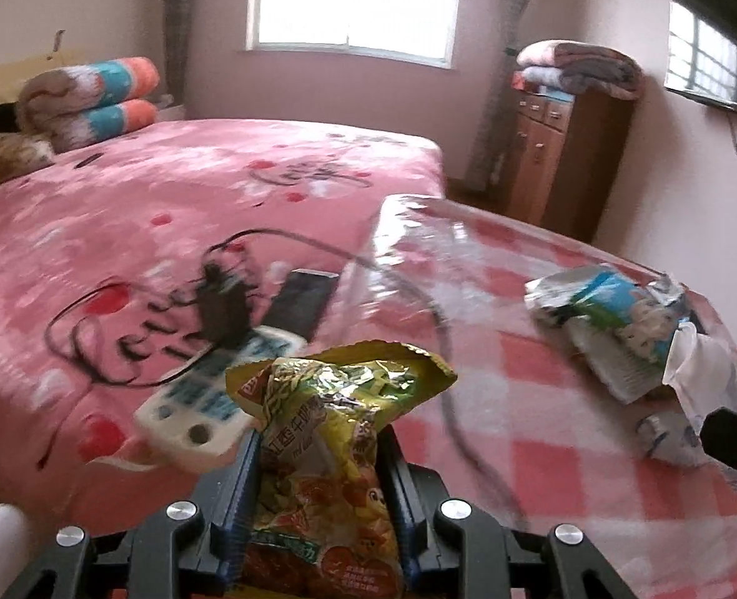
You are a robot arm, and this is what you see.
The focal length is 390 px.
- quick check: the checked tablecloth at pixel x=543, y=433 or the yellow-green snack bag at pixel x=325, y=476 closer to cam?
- The yellow-green snack bag
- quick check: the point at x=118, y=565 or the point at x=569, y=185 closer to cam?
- The point at x=118, y=565
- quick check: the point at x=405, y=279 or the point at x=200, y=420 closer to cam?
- The point at x=200, y=420
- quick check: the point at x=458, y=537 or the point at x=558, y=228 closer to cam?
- The point at x=458, y=537
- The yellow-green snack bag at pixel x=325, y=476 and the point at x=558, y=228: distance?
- About 179.9 cm
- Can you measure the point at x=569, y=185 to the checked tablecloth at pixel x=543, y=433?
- About 158.5 cm
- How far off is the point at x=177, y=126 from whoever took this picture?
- About 154.0 cm
